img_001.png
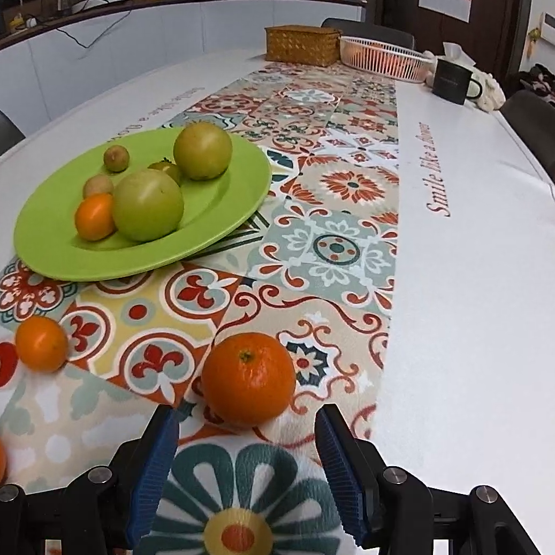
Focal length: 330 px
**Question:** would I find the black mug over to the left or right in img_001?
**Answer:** Right.

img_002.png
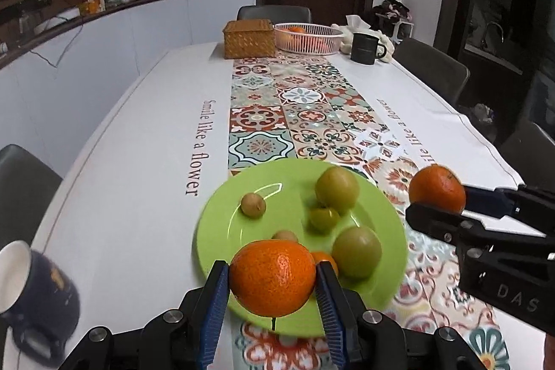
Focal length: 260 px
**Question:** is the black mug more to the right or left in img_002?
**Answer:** Right.

